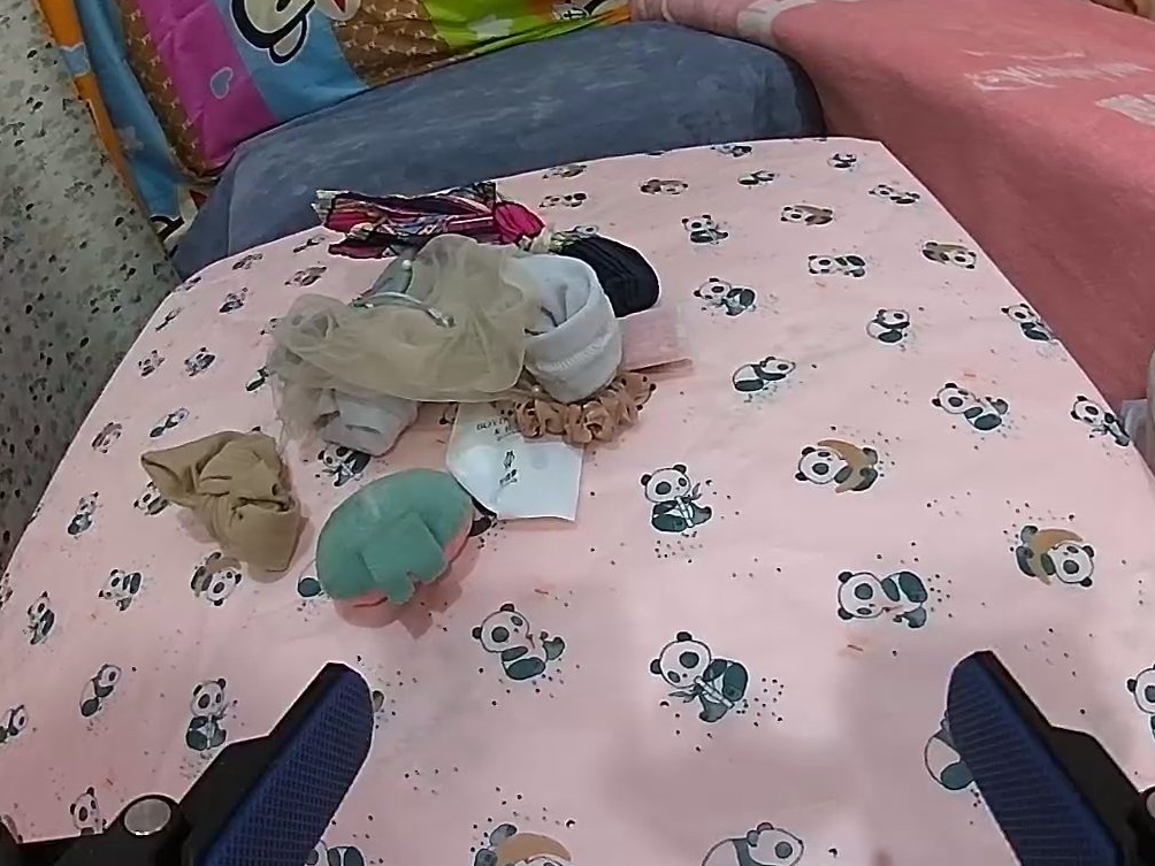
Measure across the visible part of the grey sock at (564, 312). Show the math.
Physical size ≈ 6.6 cm
Edges: (552, 254), (582, 398)
Size in pixels = √((582 - 552)² + (398 - 254)²) = 147 px
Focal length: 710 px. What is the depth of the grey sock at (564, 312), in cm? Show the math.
Depth = focal length · physical size / size in pixels = 710 · 6.6 / 147 = 31.9 cm
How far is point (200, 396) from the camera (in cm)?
41.3
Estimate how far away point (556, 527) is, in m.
0.300
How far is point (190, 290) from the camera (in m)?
0.555
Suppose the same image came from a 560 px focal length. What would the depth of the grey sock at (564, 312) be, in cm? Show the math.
Depth = focal length · physical size / size in pixels = 560 · 6.6 / 147 = 25.1 cm
